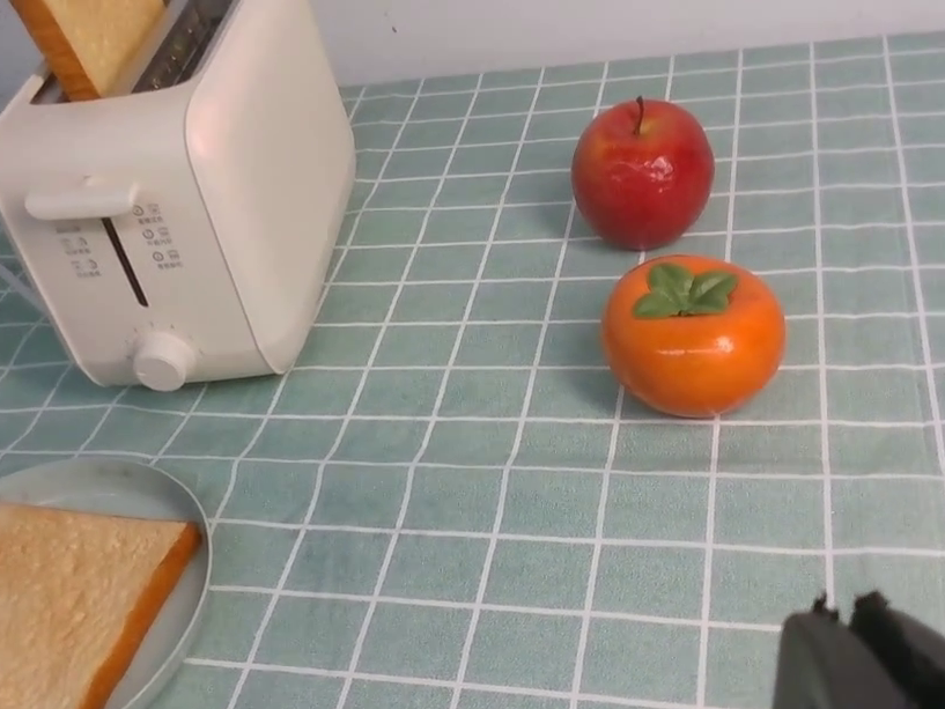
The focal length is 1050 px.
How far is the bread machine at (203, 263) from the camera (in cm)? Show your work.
Real span ~ 17.2 cm
Opposite edges: (135, 58), (241, 376)
Apparent span = sqrt((241 - 135)**2 + (376 - 58)**2) = 335 px
Distance from the camera = focal length * real span / apparent span = 1050 * 17.2 / 335 = 53.9 cm
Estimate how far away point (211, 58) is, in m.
0.514
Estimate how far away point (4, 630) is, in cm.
47.3
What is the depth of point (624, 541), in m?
0.465
